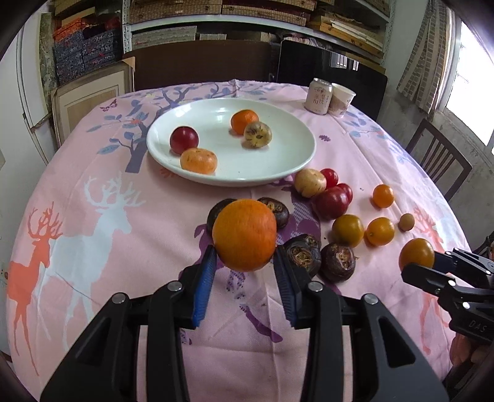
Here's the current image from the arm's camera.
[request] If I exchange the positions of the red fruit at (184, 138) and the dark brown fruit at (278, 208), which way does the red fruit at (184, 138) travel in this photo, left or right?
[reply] Right.
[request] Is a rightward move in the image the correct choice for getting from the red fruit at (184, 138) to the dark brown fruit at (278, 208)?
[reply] Yes.
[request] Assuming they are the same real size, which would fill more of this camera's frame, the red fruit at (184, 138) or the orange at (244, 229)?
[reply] The orange.
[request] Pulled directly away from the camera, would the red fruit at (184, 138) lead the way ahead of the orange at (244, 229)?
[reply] Yes.
